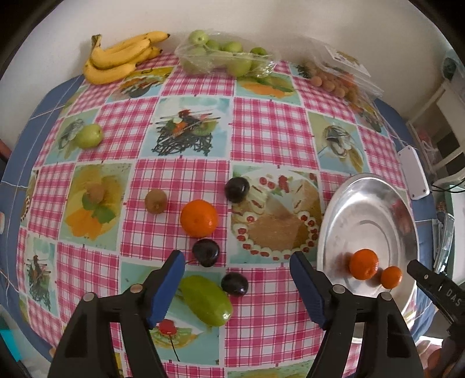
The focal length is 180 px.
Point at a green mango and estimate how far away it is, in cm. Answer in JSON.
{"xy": [204, 297], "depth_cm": 13.9}
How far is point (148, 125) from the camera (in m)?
0.221
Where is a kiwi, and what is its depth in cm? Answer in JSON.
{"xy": [155, 198], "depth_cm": 16.8}
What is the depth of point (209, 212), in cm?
16.4
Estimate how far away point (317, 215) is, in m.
0.205
